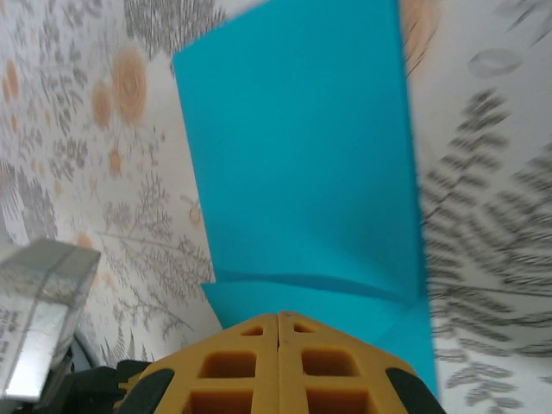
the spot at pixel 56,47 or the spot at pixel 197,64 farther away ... spot at pixel 56,47
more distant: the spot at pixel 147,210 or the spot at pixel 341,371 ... spot at pixel 147,210
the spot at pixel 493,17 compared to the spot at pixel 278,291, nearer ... spot at pixel 493,17
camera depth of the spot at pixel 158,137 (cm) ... 18.1
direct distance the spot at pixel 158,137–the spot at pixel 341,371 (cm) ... 15.2
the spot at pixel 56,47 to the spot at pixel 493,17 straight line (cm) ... 29.5
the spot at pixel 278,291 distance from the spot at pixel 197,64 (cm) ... 10.3
